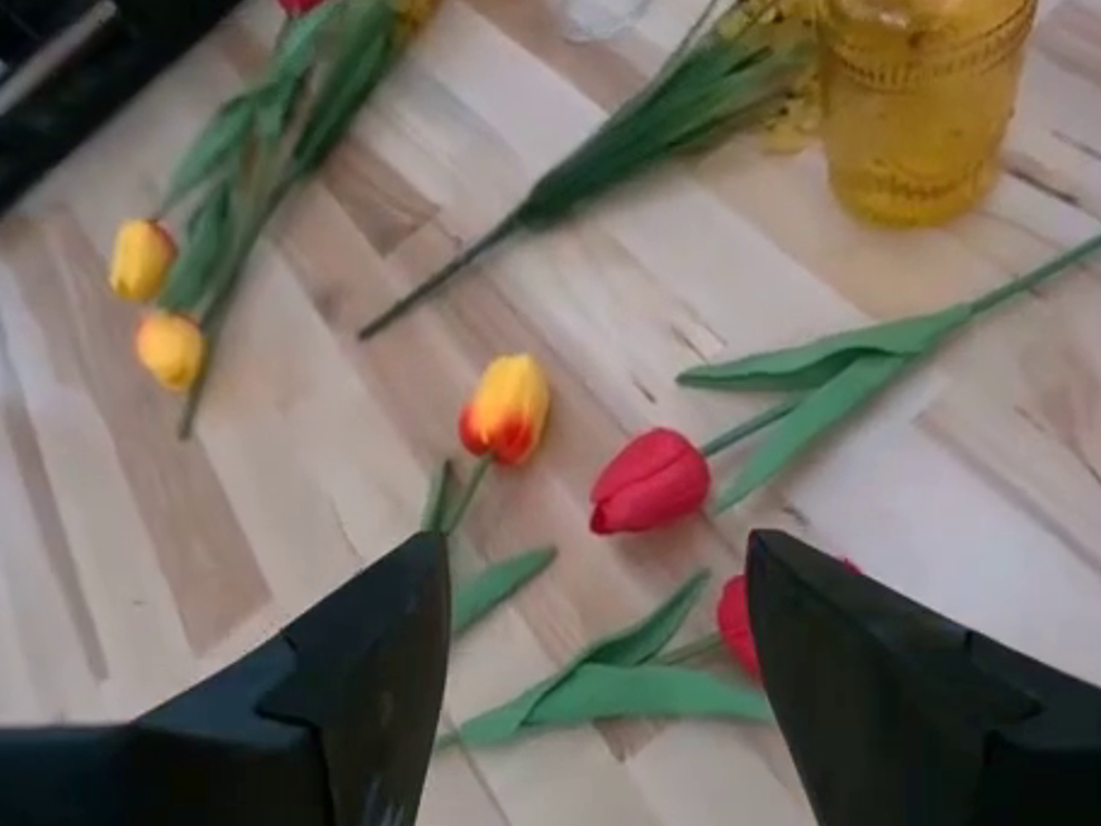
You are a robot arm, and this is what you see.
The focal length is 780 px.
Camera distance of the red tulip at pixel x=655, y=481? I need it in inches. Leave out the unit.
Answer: 10.5
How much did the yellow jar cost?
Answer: Can't tell from the photo.
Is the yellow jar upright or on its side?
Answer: Upright.
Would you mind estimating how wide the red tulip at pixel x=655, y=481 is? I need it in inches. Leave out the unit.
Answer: 1.6
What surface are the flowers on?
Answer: A light wooden surface.
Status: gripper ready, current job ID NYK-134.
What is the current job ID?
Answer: The current job ID is NYK-134.
